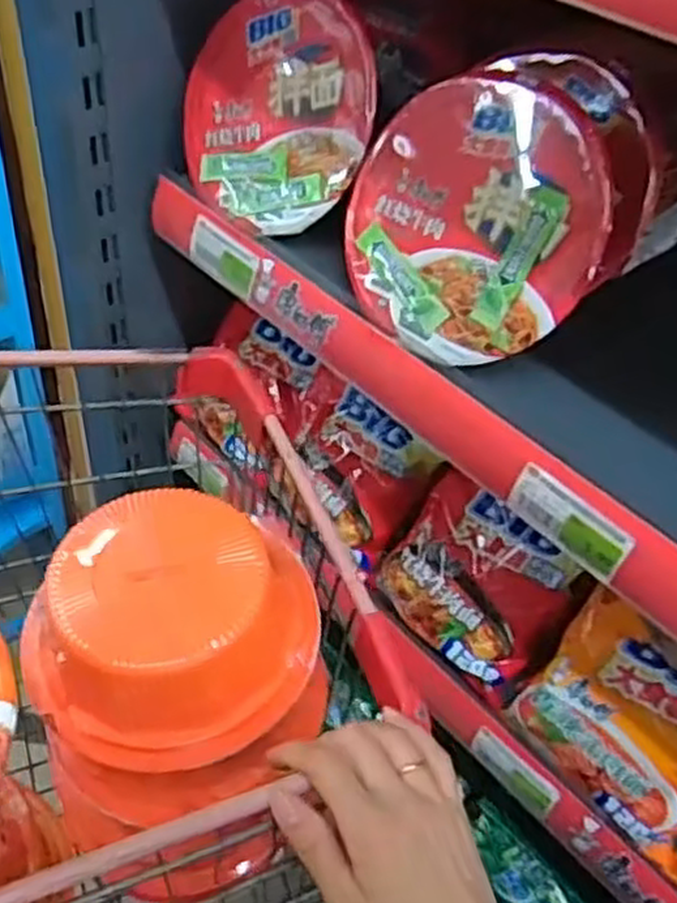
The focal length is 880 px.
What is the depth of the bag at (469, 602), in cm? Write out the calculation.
Edge pixels: (408, 529), (553, 648)
Physical size ~ 16.0 cm
Size in pixels = sqrt((553 - 408)**2 + (648 - 529)**2) = 188 px
Depth = focal length * physical size / size in pixels = 880 * 16.0 / 188 = 74.9 cm
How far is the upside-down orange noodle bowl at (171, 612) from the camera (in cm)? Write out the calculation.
Edge pixels: (24, 629), (321, 629)
Physical size ~ 17.8 cm
Size in pixels = 321 - 24 = 297 px
Depth = focal length * physical size / size in pixels = 880 * 17.8 / 297 = 52.7 cm
